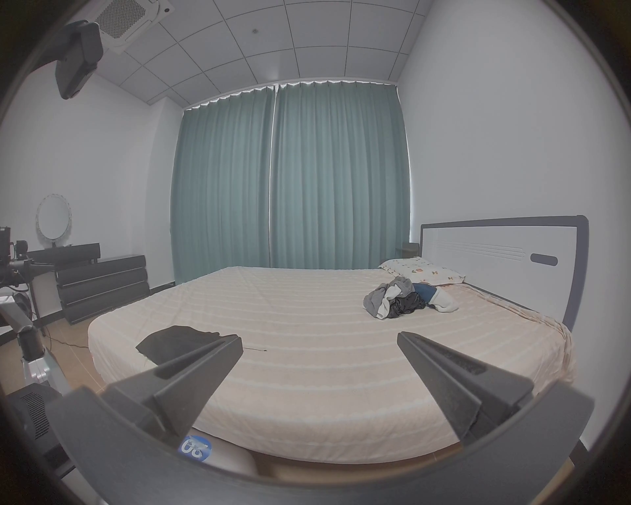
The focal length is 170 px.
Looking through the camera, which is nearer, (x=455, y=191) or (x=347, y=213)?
(x=455, y=191)

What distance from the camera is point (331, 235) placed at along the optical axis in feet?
6.443

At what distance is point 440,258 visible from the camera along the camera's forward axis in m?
1.247

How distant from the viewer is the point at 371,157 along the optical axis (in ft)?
5.938

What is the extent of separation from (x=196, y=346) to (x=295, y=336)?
322mm

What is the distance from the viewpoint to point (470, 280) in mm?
896

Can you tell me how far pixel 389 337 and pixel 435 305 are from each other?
0.345 metres

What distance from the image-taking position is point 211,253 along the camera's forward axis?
2081mm

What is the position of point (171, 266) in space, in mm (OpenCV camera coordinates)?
(-2160, 198, 2083)

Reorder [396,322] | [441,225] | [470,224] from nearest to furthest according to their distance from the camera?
[396,322] → [470,224] → [441,225]

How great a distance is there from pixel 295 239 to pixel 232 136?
165.7 cm

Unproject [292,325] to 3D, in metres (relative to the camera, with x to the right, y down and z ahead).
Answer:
(-0.085, 0.275, 0.613)

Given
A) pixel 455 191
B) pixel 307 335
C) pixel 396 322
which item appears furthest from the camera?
pixel 455 191

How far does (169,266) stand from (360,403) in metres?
2.875

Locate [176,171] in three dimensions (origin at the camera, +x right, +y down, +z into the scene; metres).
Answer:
(-2.095, -1.227, 1.975)

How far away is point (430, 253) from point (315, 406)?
5.180 ft

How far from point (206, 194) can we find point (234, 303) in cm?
191.3

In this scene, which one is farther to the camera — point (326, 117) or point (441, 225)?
point (326, 117)

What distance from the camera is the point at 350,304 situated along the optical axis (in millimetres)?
798

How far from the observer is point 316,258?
6.581 ft

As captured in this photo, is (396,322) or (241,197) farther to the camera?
(241,197)

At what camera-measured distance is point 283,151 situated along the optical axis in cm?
187.2

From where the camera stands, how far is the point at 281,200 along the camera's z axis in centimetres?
194.8
